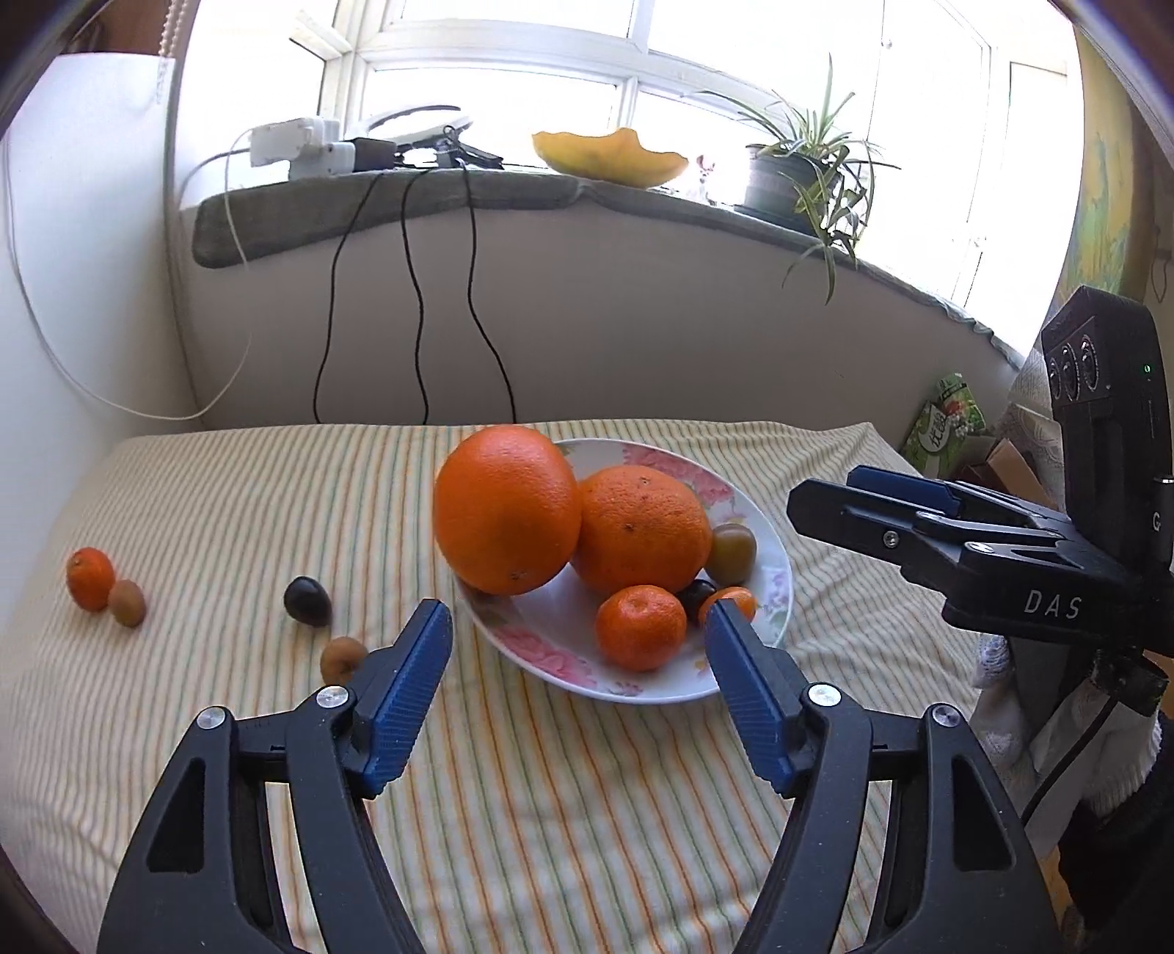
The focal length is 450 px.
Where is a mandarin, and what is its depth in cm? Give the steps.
Position in the image: (639, 629)
Edges: (594, 631), (688, 626)
Apparent size = √((688 - 594)² + (631 - 626)²) = 94 px
Physical size ≈ 3.8 cm
Distance = focal length · physical size / apparent size = 450 · 3.8 / 94 = 18.2 cm
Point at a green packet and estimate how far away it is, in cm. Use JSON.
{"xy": [948, 426], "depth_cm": 61.6}
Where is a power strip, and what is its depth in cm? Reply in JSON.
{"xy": [301, 147], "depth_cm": 28.4}
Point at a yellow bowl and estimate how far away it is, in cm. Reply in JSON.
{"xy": [610, 158], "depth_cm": 36.6}
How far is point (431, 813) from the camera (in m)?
0.133
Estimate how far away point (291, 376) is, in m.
0.408
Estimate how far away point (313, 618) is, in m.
0.182
